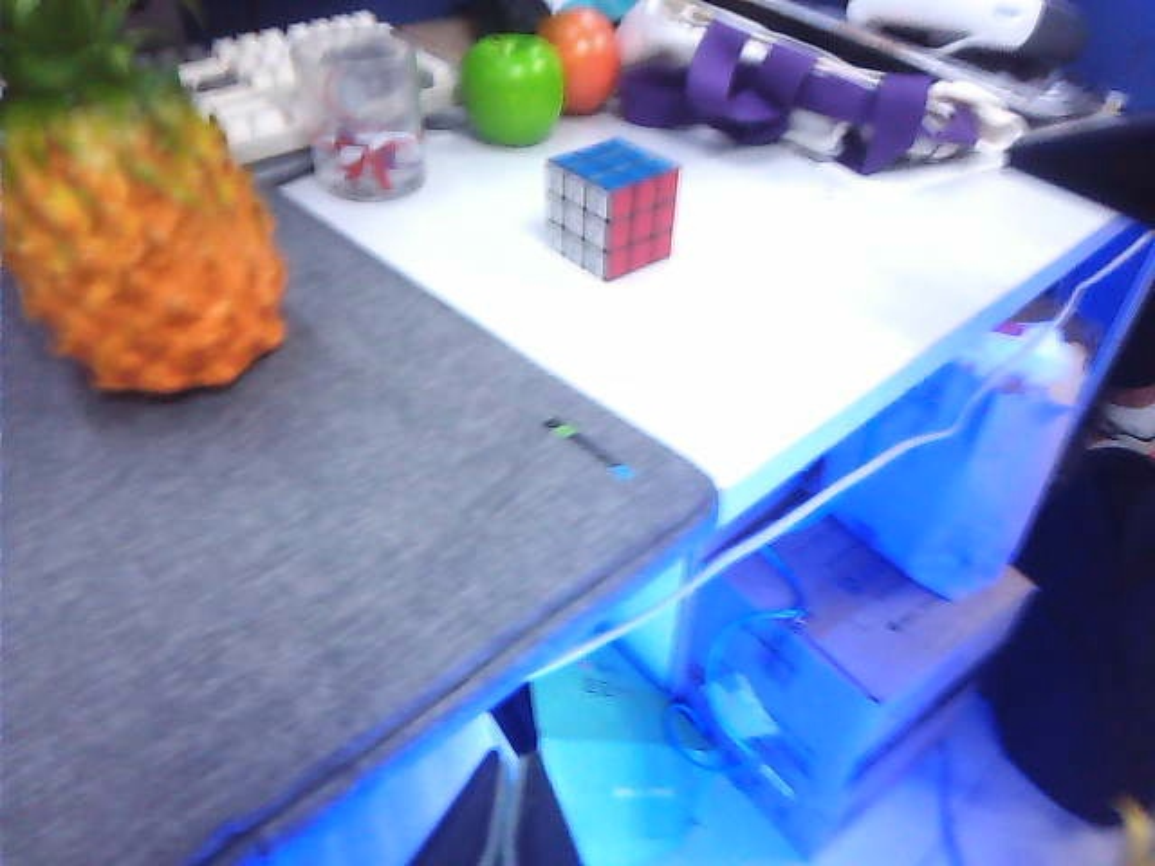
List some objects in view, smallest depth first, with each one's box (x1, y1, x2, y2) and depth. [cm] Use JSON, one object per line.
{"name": "grey felt mat", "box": [0, 197, 715, 866], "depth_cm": 26.7}
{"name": "orange pineapple", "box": [0, 0, 285, 393], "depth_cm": 30.9}
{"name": "rubik's cube", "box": [547, 139, 679, 280], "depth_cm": 45.9}
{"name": "clear glass jar", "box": [292, 25, 424, 200], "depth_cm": 51.3}
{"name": "white keyboard", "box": [179, 11, 457, 164], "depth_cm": 59.5}
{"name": "green apple", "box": [460, 34, 563, 146], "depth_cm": 60.1}
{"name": "purple strap", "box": [619, 22, 978, 173], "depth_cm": 62.3}
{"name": "white plastic bag", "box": [823, 327, 1085, 599], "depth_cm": 75.2}
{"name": "cardboard box", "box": [680, 520, 1032, 850], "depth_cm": 77.4}

